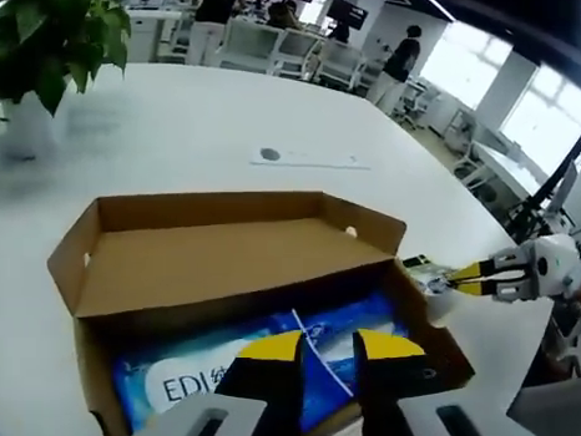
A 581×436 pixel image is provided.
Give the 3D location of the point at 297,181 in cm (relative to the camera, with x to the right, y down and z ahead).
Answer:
(1.1, -6.4, 46.0)

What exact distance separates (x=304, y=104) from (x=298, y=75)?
2083 mm

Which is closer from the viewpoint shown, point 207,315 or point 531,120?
point 207,315

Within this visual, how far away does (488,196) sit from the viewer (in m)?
2.047

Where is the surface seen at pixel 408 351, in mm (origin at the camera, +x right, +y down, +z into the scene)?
(39, 47, 77)

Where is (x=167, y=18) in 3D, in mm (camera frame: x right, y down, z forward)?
(-1446, -2115, 2008)

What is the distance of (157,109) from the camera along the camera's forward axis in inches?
19.59

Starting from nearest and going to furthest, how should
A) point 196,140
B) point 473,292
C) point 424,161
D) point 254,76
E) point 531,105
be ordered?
point 473,292, point 196,140, point 424,161, point 254,76, point 531,105

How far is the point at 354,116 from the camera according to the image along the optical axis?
860 millimetres

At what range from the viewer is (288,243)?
0.279 meters

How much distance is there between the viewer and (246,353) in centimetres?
8.9

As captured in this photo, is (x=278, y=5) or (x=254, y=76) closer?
(x=254, y=76)

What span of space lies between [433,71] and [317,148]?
228.55 inches

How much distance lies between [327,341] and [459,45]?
6300 mm

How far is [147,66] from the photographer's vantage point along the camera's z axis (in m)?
0.681

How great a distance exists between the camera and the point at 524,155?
309.9 cm

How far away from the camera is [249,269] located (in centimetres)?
21.7

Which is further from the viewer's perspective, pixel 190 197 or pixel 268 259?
pixel 190 197

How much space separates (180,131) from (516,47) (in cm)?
583.0

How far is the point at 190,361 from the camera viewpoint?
17.4 centimetres

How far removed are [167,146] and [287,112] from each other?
368 mm

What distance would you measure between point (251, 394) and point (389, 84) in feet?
12.366

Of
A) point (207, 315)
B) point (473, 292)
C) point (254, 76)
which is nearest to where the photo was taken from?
point (207, 315)
